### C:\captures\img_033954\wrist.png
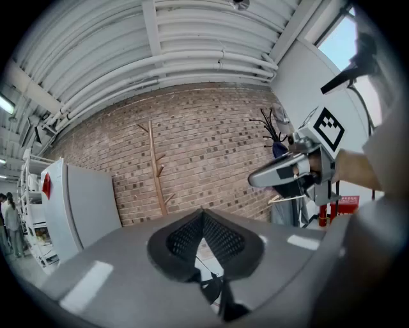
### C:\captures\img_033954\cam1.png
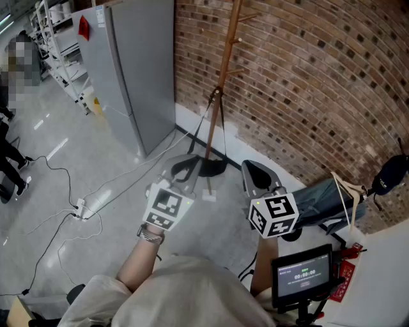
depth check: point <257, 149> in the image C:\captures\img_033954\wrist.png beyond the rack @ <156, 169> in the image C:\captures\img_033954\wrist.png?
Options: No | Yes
Yes
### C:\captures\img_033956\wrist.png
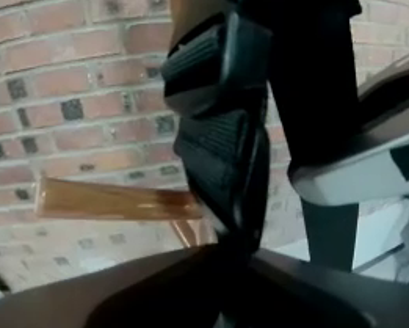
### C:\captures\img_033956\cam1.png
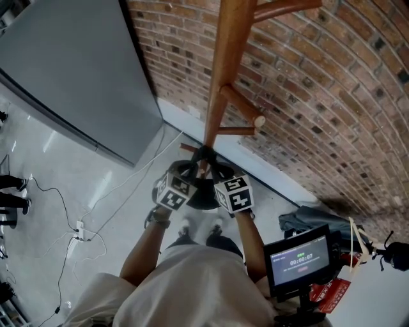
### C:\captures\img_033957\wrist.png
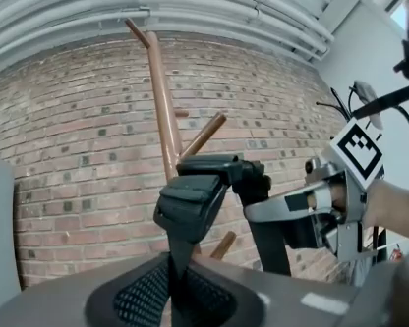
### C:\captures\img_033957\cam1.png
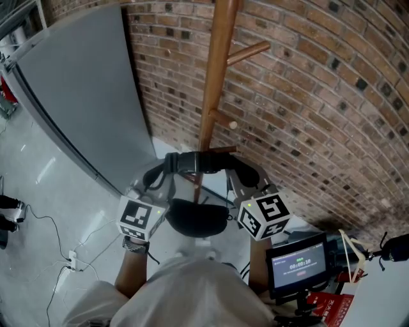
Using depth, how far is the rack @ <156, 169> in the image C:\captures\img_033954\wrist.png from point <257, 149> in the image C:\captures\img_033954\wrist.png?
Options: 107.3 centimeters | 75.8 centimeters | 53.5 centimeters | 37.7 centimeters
107.3 centimeters
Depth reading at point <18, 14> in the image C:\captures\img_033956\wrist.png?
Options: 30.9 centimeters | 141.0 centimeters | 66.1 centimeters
30.9 centimeters
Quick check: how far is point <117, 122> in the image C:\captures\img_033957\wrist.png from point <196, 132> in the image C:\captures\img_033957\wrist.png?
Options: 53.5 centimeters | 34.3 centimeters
34.3 centimeters
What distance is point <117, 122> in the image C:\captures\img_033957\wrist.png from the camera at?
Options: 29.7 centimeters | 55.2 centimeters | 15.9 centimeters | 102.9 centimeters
55.2 centimeters
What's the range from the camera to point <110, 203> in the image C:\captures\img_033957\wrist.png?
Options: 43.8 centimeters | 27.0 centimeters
43.8 centimeters
